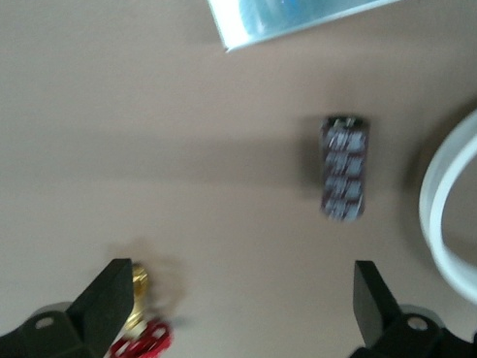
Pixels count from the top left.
Measure longest side of the dark cylindrical capacitor at [344, 134]. (in inches)
roughly 2.6 inches
Teleop here, how wide is the dark cylindrical capacitor at [344, 134] so I can set the jaws in inches?
roughly 1.0 inches
